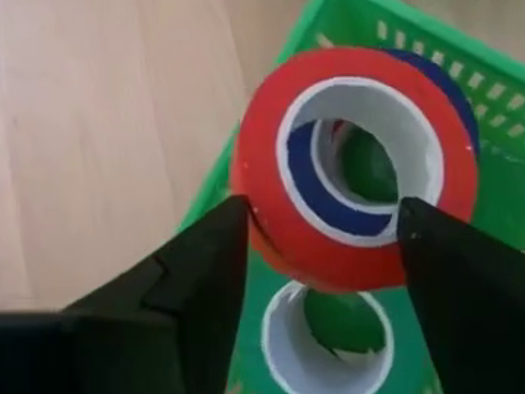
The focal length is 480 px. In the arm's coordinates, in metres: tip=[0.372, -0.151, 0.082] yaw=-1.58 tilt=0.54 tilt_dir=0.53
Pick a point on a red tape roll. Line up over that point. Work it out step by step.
Red tape roll: pixel (353, 85)
Going straight down, the gripper lands at: (330, 219)
Offset right in the image ≈ 0.006 m
Offset up in the image ≈ 0.031 m
Image right, in the arm's axes = (cos(yaw), sin(yaw)) = (cos(-1.58), sin(-1.58)) = (-0.009, -1.000)
Image up, in the arm's axes = (-sin(yaw), cos(yaw)) = (1.000, -0.009)
Move = offset right × image right + offset up × image up = 0.006 × (-0.009, -1.000) + 0.031 × (1.000, -0.009) = (0.031, -0.006) m
Goal = tip + move = (0.372, -0.151) + (0.031, -0.006) = (0.403, -0.157) m
Distance to move = √(0.031² + (-0.006)²) = 0.032 m
Lined up to begin with (within 0.02 m)? 0.032 ≥ 0.02, so no
